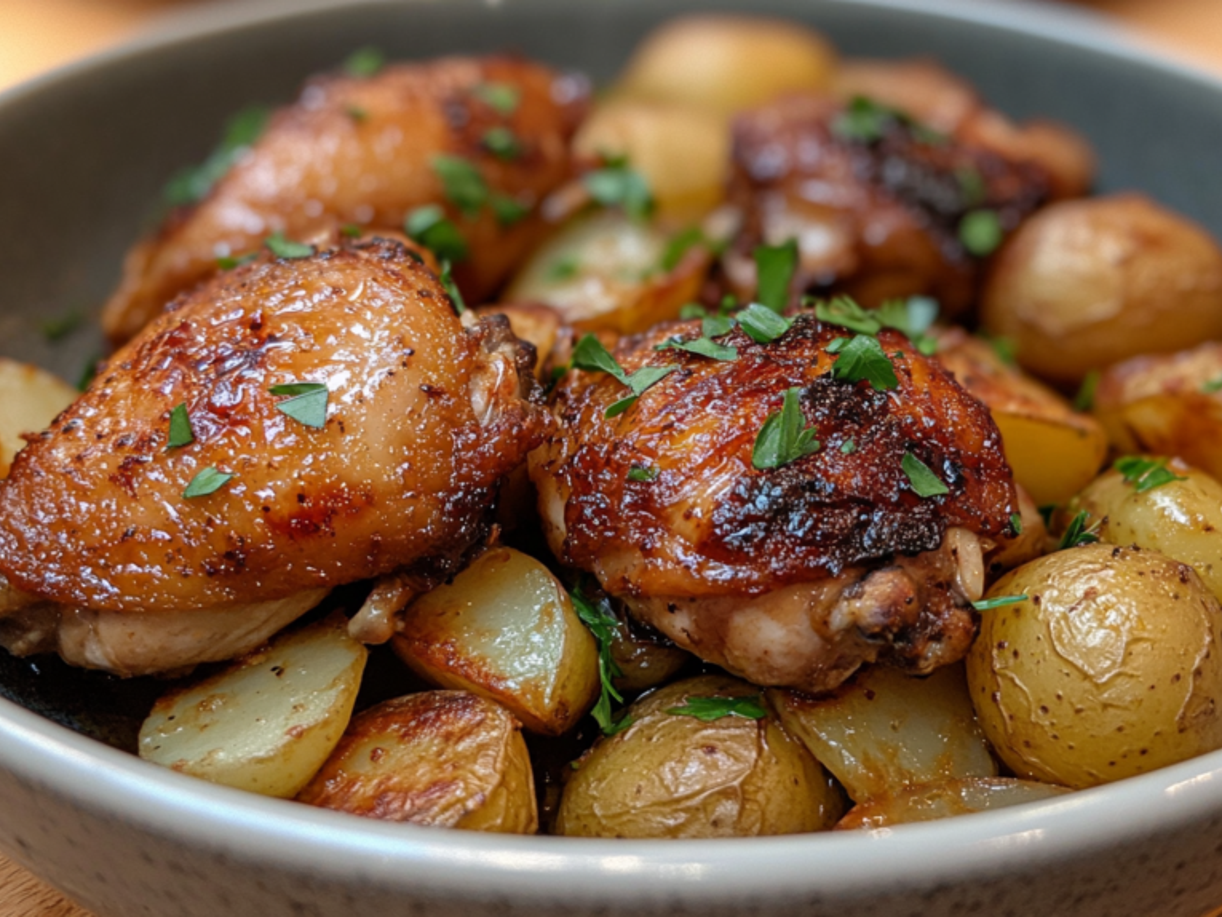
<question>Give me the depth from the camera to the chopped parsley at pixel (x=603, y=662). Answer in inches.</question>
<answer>10.1</answer>
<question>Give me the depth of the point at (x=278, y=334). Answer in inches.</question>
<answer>9.8</answer>
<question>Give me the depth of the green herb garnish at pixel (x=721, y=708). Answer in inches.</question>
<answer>9.8</answer>
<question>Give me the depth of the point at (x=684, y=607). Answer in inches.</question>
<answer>9.4</answer>
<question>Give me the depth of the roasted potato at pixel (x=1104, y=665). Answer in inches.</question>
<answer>9.5</answer>
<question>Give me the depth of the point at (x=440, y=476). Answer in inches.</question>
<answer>9.4</answer>
